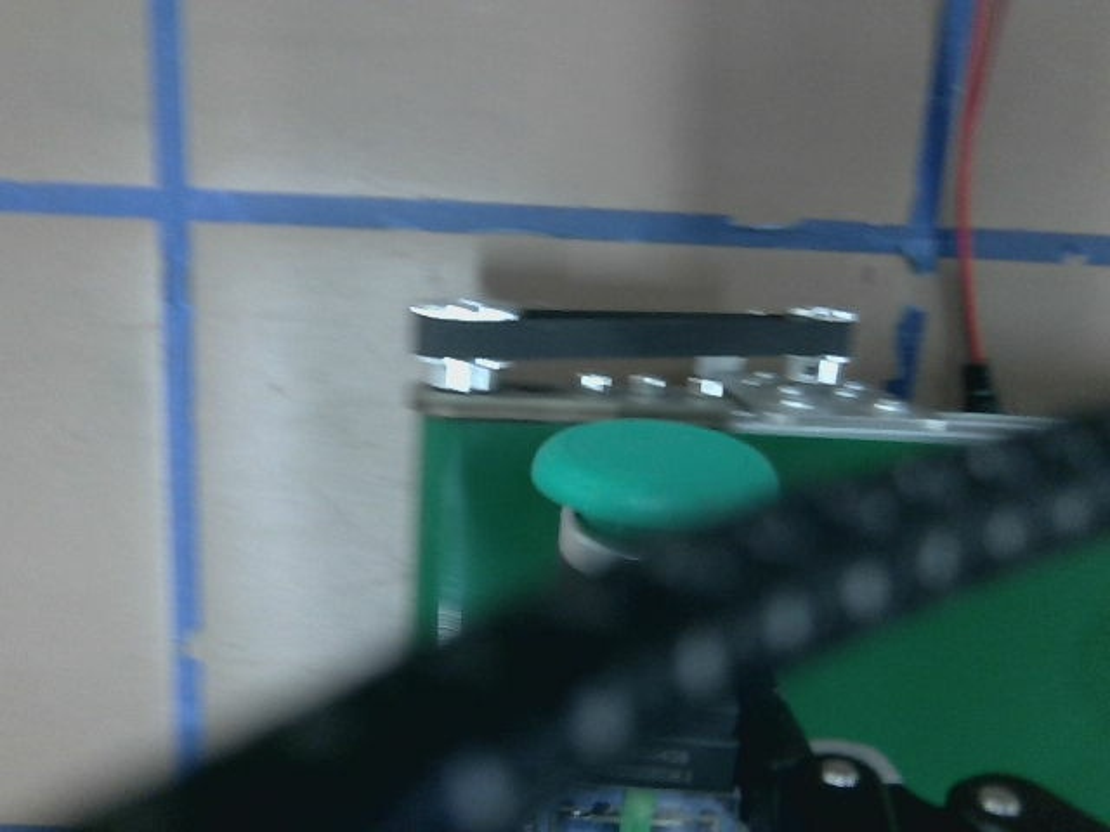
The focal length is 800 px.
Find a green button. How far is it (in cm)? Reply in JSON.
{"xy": [633, 475], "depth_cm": 13.6}
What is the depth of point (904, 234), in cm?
26.1
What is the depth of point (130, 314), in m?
0.26
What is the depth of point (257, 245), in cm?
25.5
